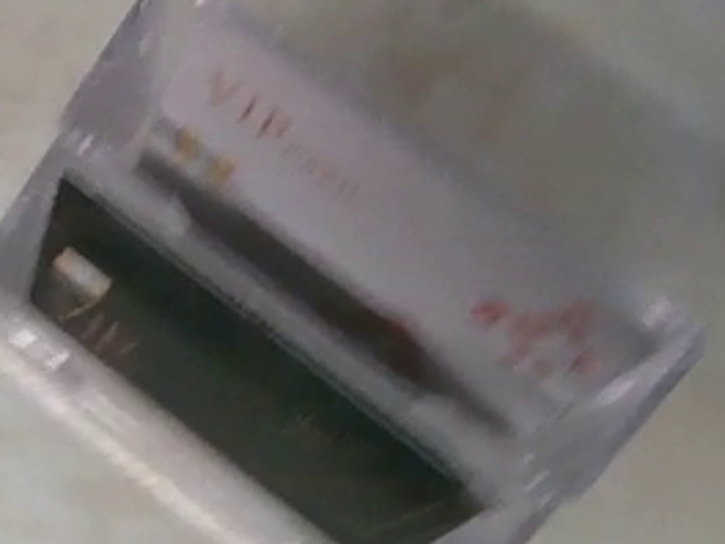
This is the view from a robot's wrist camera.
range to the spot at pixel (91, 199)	7.3 inches
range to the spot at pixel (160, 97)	7.1 inches
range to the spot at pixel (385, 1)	9.3 inches
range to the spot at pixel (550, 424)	7.3 inches
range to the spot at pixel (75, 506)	9.0 inches
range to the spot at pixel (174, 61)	7.1 inches
